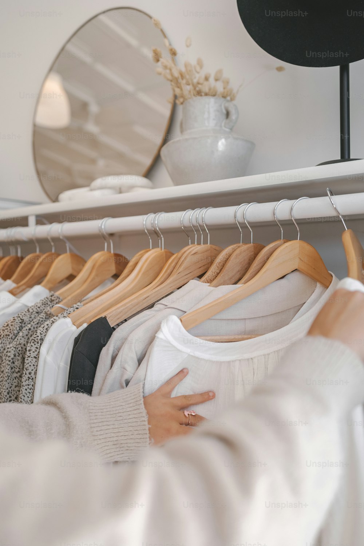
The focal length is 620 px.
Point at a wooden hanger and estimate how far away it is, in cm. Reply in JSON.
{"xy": [268, 276], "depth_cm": 112.6}
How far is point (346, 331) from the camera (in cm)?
77.6
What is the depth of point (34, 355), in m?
1.177
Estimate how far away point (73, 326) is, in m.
1.214
